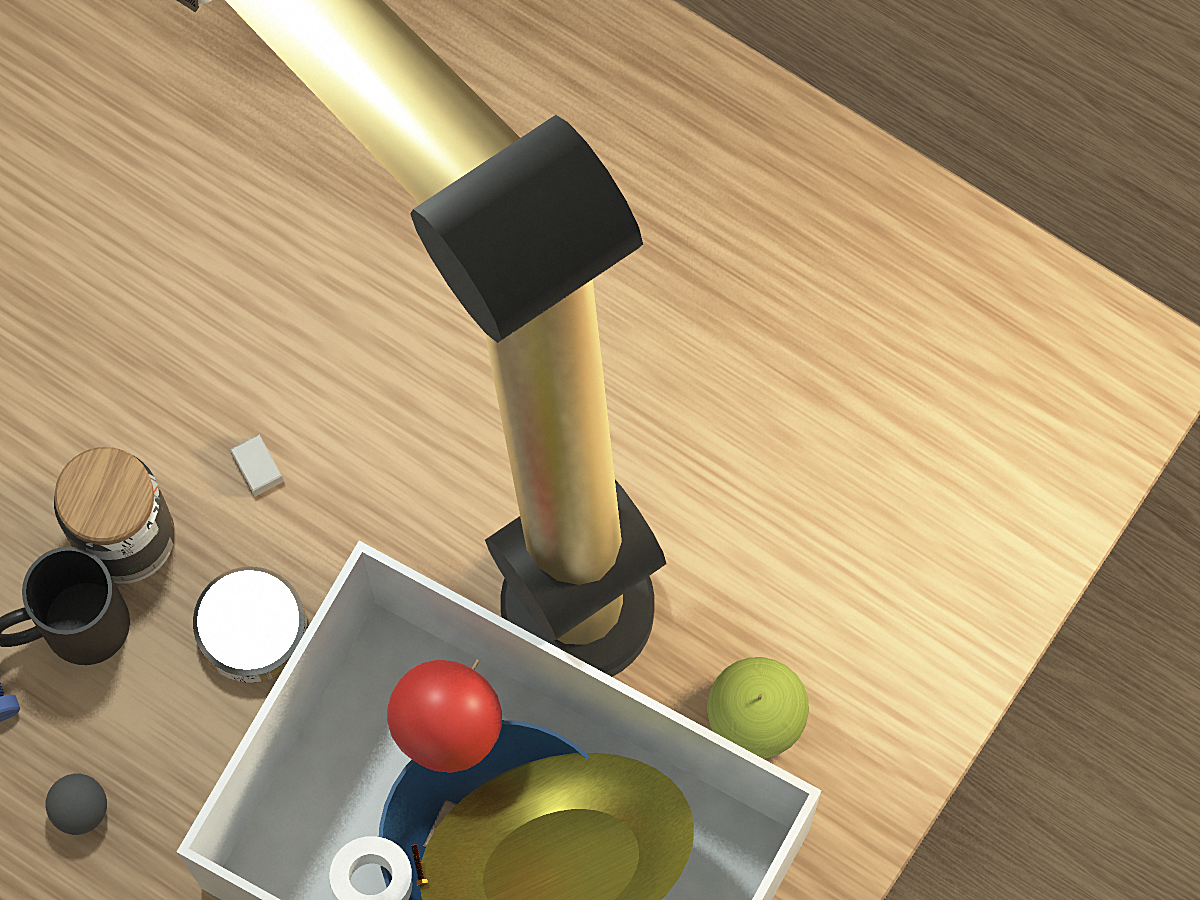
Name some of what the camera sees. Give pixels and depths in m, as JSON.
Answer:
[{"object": "can", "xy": [249, 624], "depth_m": 2.875}, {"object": "ball", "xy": [76, 804], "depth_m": 2.828}]

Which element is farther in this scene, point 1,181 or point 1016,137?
point 1016,137

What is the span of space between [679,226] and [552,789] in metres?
0.48

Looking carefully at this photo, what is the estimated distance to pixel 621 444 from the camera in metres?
2.95

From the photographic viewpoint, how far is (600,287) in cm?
298.2

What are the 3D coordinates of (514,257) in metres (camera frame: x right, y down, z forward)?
(-0.047, -0.106, 2.084)

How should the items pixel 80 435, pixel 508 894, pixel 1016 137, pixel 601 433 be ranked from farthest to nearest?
pixel 1016 137 > pixel 80 435 > pixel 508 894 > pixel 601 433

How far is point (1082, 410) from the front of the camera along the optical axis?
2.95m

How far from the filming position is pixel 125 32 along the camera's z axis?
3.04 meters

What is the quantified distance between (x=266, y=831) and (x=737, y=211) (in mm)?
612

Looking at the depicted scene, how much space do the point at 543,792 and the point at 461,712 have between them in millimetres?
109

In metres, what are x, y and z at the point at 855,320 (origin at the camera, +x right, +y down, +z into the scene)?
(0.200, -0.101, 2.974)

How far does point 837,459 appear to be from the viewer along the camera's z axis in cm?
294.5

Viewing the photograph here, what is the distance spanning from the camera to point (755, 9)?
393.6cm

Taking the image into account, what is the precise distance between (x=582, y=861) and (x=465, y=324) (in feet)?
1.53

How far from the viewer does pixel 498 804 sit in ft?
9.18

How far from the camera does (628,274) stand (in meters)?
2.98

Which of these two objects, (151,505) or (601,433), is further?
(151,505)
